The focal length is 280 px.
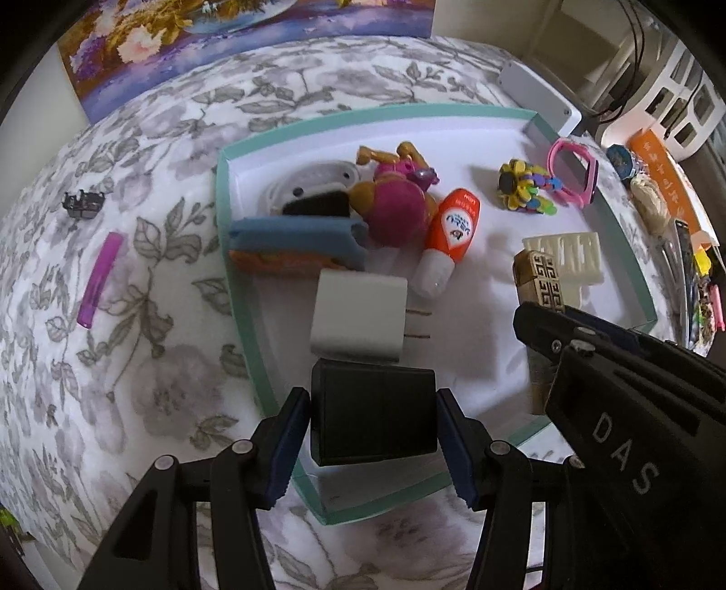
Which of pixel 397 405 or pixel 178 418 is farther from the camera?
pixel 178 418

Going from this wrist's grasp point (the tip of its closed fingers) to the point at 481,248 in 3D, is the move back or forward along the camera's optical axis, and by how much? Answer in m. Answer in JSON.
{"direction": "forward", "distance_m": 0.037}

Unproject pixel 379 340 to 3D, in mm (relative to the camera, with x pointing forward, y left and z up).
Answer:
(123, -5, -9)

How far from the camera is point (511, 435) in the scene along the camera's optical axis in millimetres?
132

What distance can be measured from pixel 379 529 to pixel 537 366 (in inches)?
4.84

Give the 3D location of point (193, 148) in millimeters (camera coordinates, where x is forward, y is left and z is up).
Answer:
(175, 153, 151)

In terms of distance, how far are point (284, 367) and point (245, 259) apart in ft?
0.199

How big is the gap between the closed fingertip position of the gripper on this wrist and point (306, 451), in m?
0.048

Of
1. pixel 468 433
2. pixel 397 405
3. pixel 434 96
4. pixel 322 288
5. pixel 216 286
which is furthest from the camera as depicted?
pixel 434 96

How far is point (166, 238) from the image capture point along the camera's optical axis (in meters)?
0.158

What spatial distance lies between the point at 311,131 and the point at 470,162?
0.124 m

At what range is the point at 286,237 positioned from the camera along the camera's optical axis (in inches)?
4.72

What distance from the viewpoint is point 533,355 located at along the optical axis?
4.19 inches

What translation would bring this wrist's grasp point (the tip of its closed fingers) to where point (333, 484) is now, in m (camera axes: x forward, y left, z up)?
(0.001, 0.018, -0.054)

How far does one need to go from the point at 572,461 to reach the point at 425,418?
0.200 ft

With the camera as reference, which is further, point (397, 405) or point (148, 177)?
point (148, 177)

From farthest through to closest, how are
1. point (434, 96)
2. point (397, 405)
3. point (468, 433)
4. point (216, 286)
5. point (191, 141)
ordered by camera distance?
point (434, 96), point (191, 141), point (216, 286), point (397, 405), point (468, 433)

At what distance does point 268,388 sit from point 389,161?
142mm

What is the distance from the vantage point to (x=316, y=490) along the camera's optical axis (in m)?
0.117

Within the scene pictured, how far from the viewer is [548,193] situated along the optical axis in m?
0.188

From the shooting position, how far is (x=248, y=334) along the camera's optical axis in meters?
0.126

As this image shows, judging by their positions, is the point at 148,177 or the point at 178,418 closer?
the point at 178,418

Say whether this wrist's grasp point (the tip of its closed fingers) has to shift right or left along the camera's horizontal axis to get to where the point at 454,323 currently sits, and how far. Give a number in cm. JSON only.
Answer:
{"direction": "right", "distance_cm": 5.1}

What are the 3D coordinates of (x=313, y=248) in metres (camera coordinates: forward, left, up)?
(0.122, 0.024, 0.033)

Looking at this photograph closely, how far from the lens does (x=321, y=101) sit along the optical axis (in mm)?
196

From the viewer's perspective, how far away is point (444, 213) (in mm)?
148

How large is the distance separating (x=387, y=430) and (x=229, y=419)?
94mm
